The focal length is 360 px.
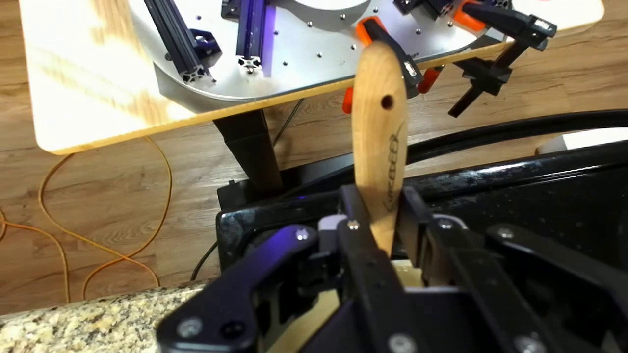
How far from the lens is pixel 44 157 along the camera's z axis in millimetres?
1289

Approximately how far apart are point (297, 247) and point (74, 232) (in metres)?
1.396

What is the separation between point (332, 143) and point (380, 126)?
3.915ft

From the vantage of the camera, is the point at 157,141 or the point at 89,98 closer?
the point at 89,98

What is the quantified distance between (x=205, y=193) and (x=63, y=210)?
485mm

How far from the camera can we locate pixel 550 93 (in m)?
1.414

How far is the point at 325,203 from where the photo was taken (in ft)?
1.140

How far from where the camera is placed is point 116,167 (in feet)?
4.229

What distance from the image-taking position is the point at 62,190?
1.264 metres

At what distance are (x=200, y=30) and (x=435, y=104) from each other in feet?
3.797

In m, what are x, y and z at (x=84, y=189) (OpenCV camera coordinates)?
(-0.816, 0.045, 1.266)

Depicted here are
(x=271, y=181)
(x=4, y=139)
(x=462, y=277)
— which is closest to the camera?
(x=462, y=277)

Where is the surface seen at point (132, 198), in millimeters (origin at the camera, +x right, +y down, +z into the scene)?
(-646, 75, 1266)

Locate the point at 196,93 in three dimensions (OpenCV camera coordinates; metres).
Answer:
(-0.131, -0.092, 0.395)

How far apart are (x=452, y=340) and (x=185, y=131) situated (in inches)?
53.83

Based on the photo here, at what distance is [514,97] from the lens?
4.600 ft

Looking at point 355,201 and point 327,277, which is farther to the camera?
point 355,201

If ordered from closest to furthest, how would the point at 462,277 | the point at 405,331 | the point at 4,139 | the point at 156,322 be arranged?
the point at 405,331, the point at 462,277, the point at 156,322, the point at 4,139

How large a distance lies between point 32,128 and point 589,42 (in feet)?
7.190

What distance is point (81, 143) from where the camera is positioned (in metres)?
0.380

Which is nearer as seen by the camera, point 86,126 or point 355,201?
point 355,201

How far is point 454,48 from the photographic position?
0.417 m

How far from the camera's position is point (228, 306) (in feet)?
0.293
